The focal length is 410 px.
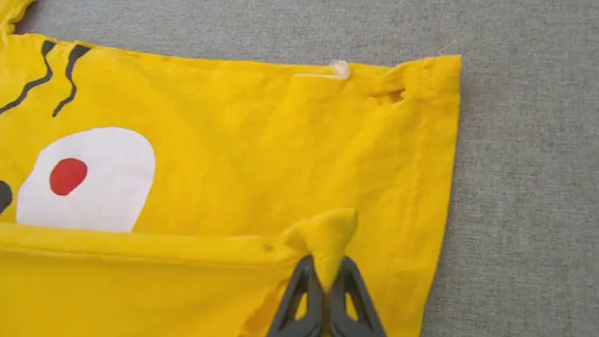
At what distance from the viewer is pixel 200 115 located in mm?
223

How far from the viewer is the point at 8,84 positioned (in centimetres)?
28.1

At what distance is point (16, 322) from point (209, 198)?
0.317 feet

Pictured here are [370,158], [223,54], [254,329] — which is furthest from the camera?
[223,54]

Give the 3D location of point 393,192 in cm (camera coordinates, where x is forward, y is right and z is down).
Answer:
(17.9, 4.1, 1.0)

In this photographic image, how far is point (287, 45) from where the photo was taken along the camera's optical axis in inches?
9.63

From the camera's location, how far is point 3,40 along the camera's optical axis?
0.30 m

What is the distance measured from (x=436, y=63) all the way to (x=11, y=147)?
24.3cm

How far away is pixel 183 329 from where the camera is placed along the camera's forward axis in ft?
0.51

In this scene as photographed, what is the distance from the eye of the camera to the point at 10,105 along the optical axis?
0.27 m

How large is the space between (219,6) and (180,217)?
151 millimetres

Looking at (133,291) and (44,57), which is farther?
(44,57)

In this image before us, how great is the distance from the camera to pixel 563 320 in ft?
0.47

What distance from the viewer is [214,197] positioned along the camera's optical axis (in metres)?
0.20

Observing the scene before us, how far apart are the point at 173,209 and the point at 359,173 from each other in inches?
3.59

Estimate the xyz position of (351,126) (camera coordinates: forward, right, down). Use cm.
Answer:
(20.0, 2.5, -2.0)

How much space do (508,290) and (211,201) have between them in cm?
13.6

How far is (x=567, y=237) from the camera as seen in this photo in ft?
0.52

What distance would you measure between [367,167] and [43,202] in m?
0.17

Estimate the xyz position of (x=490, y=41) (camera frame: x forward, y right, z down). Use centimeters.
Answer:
(21.5, 10.0, -6.6)

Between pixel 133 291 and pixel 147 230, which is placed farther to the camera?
pixel 147 230

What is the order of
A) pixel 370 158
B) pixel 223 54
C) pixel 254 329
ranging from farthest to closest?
1. pixel 223 54
2. pixel 370 158
3. pixel 254 329

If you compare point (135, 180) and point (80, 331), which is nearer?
point (80, 331)
